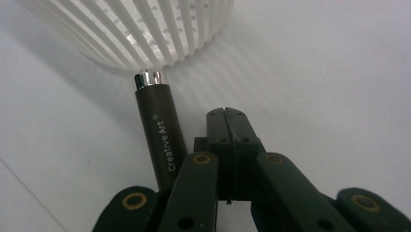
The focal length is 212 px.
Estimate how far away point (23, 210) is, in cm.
12.2
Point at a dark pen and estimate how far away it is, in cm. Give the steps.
Position in the image: (159, 126)
Edges: (145, 132), (178, 124)
Size in the image = sqrt((178 - 145)^2 + (132 - 124)^2) = 34 px
Real size ≈ 1.7 cm
Distance from the camera = focal length * real size / size in the image = 212 * 1.7 / 34 = 10.6 cm
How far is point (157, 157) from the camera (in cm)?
10.3
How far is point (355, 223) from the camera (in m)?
0.05
